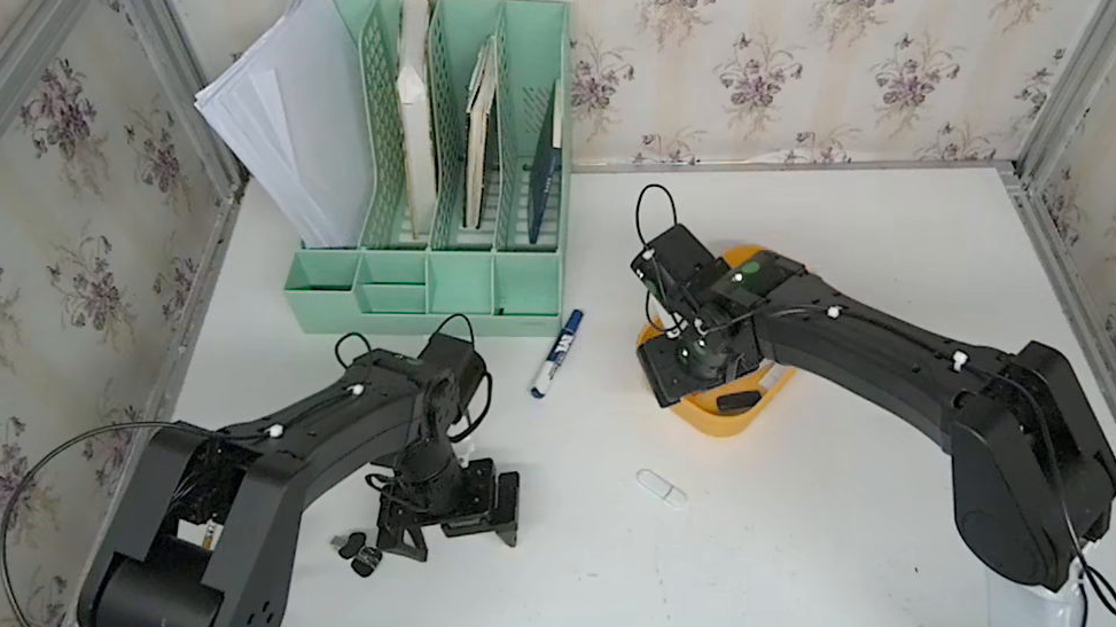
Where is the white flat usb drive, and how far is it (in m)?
(754, 488), 0.923 m
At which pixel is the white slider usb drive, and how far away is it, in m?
(596, 578), 0.859 m
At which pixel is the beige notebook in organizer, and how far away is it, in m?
(484, 81), 1.030 m
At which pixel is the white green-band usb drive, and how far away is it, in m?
(671, 463), 0.930 m
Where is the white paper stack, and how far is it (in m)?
(295, 107), 0.971 m
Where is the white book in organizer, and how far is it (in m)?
(416, 77), 0.945 m
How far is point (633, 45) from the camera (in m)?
1.124
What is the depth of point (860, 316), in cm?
60.6
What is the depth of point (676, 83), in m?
1.180
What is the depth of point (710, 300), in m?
0.670
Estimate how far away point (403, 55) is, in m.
0.967
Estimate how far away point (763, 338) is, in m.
0.644
